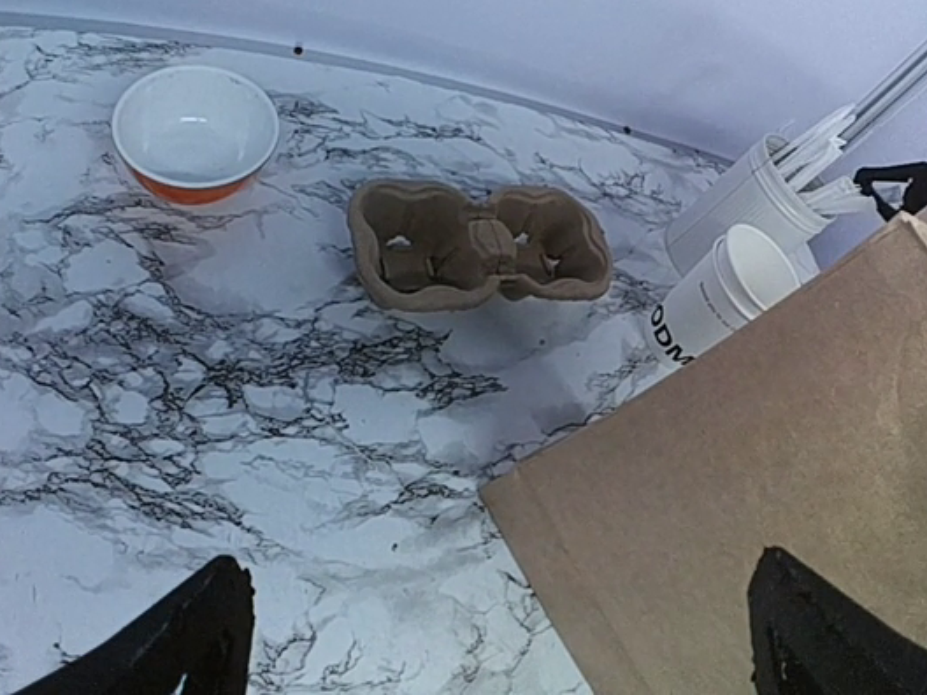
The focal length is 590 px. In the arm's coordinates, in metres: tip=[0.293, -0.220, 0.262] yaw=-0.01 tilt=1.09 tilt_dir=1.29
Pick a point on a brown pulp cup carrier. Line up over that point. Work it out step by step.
Brown pulp cup carrier: pixel (480, 241)
Spot straight below the gripper: (292, 614)
Error right in the picture ≈ 0.092 m
Error up in the picture ≈ 0.256 m
Picture right, in the arm's axes = (cos(yaw), sin(yaw)) = (cos(-0.01), sin(-0.01)) = (1.000, -0.010)
Picture up, in the arm's axes = (-sin(yaw), cos(yaw)) = (0.010, 1.000)
Move = error right × picture right + error up × picture up = 0.092 × (1.000, -0.010) + 0.256 × (0.010, 1.000) = (0.095, 0.255) m
New position = tip + move = (0.293, -0.220) + (0.095, 0.255) = (0.388, 0.035) m
Distance to move = √(0.095² + 0.255²) = 0.272 m
Lined up to begin with (within 0.02 m)? 0.272 ≥ 0.02, so no
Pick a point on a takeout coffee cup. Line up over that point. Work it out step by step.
Takeout coffee cup: pixel (713, 306)
Spot straight below the gripper: (292, 614)
Error right in the picture ≈ 0.272 m
Error up in the picture ≈ 0.225 m
Picture right, in the arm's axes = (cos(yaw), sin(yaw)) = (cos(-0.01), sin(-0.01)) = (1.000, -0.010)
Picture up, in the arm's axes = (-sin(yaw), cos(yaw)) = (0.010, 1.000)
Move = error right × picture right + error up × picture up = 0.272 × (1.000, -0.010) + 0.225 × (0.010, 1.000) = (0.274, 0.222) m
New position = tip + move = (0.293, -0.220) + (0.274, 0.222) = (0.567, 0.002) m
Distance to move = √(0.274² + 0.222²) = 0.353 m
Lined up to begin with (within 0.02 m)? 0.353 ≥ 0.02, so no
